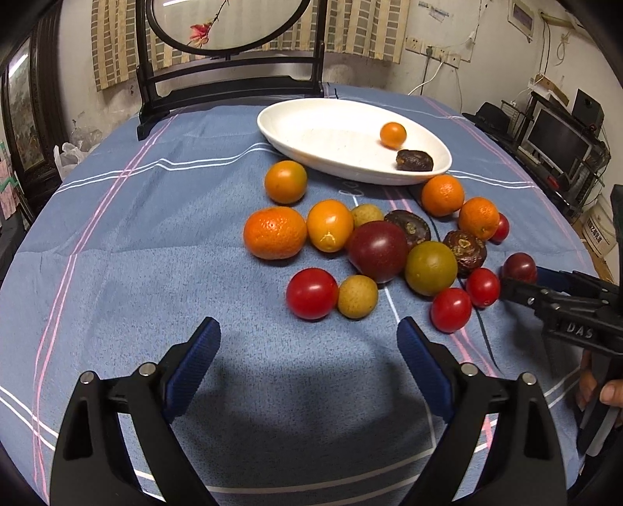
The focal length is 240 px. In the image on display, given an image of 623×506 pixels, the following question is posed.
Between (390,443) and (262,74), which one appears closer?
(390,443)

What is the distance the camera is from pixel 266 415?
103 millimetres

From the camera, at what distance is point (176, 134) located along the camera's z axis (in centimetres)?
30.7

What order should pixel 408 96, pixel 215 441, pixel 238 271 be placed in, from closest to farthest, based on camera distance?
1. pixel 215 441
2. pixel 238 271
3. pixel 408 96

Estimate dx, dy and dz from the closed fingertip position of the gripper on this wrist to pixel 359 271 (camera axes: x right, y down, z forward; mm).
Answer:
(33, -25, 20)

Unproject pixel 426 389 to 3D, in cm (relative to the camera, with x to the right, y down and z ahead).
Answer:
(4.6, 5.2, 7.4)

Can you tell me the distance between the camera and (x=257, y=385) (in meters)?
0.11

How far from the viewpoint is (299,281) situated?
0.429 ft

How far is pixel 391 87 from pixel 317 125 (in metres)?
0.97

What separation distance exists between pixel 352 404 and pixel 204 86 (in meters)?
0.52

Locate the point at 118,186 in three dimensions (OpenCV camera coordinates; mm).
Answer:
(-233, -86, 217)

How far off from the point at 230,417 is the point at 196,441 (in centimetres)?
2.6

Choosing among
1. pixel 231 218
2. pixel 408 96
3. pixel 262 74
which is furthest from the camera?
pixel 262 74

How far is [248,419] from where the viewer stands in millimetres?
101

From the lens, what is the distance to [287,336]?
0.433ft

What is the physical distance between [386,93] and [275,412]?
752 mm

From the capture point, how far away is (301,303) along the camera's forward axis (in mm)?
128

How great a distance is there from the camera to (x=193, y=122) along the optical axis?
33.7 cm

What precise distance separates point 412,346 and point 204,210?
190 mm

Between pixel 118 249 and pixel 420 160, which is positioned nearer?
pixel 118 249

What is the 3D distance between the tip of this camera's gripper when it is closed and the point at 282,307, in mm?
21

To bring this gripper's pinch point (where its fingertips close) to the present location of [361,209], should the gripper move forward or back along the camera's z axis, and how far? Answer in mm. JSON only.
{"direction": "forward", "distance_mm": 49}

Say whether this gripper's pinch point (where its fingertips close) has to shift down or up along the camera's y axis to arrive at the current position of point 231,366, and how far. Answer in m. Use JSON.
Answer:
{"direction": "down", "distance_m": 0.027}

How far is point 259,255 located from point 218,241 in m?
0.04

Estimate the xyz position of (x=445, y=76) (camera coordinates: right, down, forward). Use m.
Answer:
(0.728, -0.950, 0.835)

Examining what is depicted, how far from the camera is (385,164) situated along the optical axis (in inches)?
10.21

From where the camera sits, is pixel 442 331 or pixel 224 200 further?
pixel 224 200
